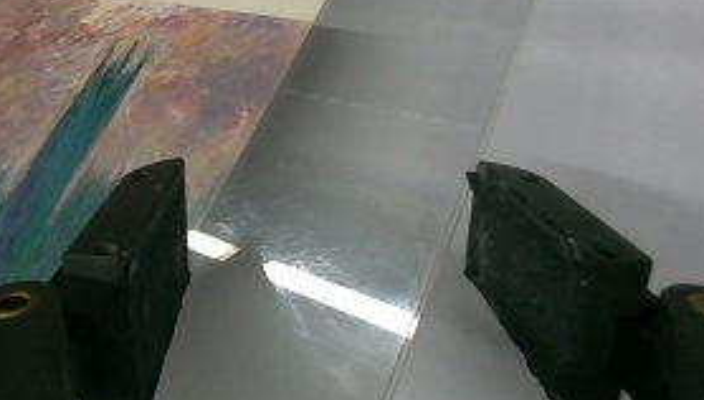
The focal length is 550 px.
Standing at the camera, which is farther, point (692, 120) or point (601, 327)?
point (692, 120)

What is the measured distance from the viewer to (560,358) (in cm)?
7.7

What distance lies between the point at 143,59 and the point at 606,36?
0.388 feet

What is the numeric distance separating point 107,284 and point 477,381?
0.09 meters

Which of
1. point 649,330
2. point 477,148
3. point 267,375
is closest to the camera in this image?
point 649,330

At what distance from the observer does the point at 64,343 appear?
5.7cm

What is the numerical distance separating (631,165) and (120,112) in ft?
0.40

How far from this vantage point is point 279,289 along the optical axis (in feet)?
0.46

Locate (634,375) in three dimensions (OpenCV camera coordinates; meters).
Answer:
(0.034, 0.021, 0.073)

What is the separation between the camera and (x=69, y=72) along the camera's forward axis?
146mm

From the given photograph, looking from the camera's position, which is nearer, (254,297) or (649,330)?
(649,330)

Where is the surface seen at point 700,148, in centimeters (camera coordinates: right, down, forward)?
(7.4, -1.2, 12.8)

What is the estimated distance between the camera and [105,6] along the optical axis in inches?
6.16

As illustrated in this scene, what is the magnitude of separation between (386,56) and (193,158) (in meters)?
0.07

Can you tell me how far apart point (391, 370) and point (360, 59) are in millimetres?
86

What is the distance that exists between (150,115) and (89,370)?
0.08 metres

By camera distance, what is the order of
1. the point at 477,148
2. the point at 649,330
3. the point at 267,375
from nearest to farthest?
1. the point at 649,330
2. the point at 267,375
3. the point at 477,148

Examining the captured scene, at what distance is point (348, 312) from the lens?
136mm

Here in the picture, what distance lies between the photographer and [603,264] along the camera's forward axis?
2.78 inches

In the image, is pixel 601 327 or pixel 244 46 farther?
pixel 244 46

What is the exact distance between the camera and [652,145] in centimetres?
13.1

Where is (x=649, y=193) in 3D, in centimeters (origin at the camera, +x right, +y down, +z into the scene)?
(6.4, -0.2, 12.8)

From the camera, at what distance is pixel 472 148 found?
0.14 metres
